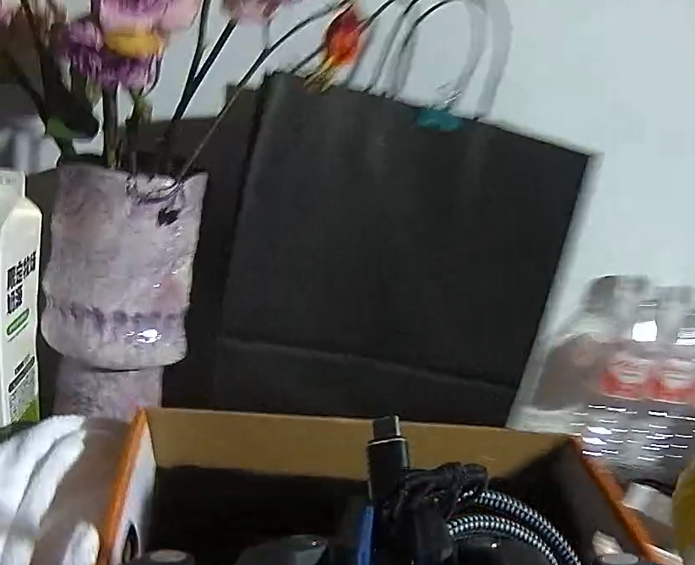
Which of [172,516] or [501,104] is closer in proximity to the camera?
[172,516]

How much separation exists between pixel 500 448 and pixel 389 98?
264mm

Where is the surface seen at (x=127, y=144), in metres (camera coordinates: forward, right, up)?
(0.398, -0.146, 0.094)

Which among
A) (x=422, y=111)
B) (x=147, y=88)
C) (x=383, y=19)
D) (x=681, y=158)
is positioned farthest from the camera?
(x=681, y=158)

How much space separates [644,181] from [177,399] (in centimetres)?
47.0

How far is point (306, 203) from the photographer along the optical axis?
44.2 cm

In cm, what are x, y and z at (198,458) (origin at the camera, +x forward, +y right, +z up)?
(40.3, -10.1, -11.5)

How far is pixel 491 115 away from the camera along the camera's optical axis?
531 millimetres

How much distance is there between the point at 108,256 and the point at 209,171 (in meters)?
0.124

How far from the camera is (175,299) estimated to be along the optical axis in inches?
17.73

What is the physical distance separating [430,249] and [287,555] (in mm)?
383

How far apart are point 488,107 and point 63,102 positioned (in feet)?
1.130

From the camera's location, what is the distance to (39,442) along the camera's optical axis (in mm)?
352

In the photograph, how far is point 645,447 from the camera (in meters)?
0.648

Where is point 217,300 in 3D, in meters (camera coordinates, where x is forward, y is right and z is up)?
(0.477, -0.099, -0.012)

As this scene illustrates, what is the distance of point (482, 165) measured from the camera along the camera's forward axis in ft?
1.473

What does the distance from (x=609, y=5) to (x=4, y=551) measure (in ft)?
2.027

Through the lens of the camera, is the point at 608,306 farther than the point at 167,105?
Yes

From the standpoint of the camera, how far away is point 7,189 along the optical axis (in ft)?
1.240

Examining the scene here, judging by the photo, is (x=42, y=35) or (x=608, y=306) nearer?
(x=42, y=35)

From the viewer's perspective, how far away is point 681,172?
560mm

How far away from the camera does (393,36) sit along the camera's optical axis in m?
0.504

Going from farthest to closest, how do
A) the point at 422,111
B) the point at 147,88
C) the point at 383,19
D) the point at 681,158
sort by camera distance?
the point at 681,158 → the point at 383,19 → the point at 422,111 → the point at 147,88
